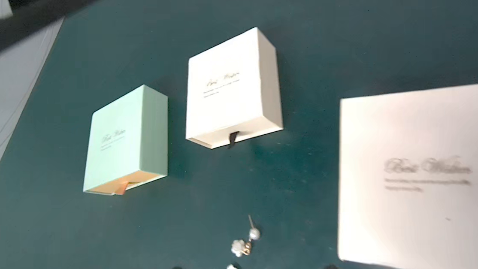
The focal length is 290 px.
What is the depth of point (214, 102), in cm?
25.5
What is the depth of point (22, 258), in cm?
40.9
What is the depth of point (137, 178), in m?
0.308
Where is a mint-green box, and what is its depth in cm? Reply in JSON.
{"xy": [126, 161], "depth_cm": 29.5}
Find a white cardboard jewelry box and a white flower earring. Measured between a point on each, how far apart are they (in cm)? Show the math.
White cardboard jewelry box: pixel (232, 74), depth ≈ 25.6 cm
White flower earring: pixel (240, 247), depth ≈ 23.7 cm
Offset in the image plane ≈ 13.6 cm
Depth offset = 25.6 − 23.7 = 1.9 cm
Total distance = √(offset in the image plane² + depth offset²) = √(13.6² + 1.9²) = 13.7 cm
